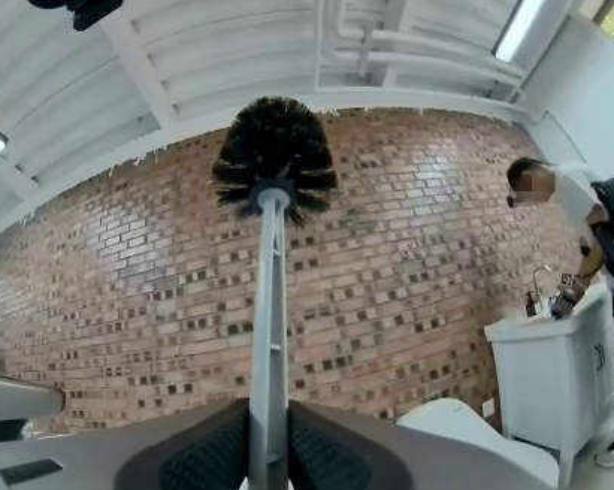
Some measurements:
<question>I want to know how far the spot at [139, 378] is from the spot at [138, 410]. Give it in cm.</question>
<answer>around 17.2 centimetres</answer>
<question>Tell me the distance from the camera to the spot at [138, 410]. Give it in cm.</question>
<answer>around 74.1 centimetres</answer>
<question>How far is the spot at [425, 226] from where the picture was taken, in cm?</question>
<answer>around 126.5 centimetres</answer>
<question>Tell me the distance from the camera to the spot at [139, 378]. Give it in cm.</question>
<answer>around 81.1 centimetres</answer>
<question>closest to cam between the spot at [232, 365] and the spot at [396, 289]?</question>
<answer>the spot at [232, 365]</answer>
<question>does the camera sit more than 47 centimetres from the spot at [172, 230]
Write 1 for yes and 0 for no.</question>
<answer>1</answer>
<question>What distance separates the spot at [73, 380] from the camera, in cm?</question>
<answer>around 73.3 centimetres</answer>
<question>Quick check: how far is the spot at [396, 289] from the spot at [425, 226], in cm?</question>
<answer>around 42.8 centimetres</answer>
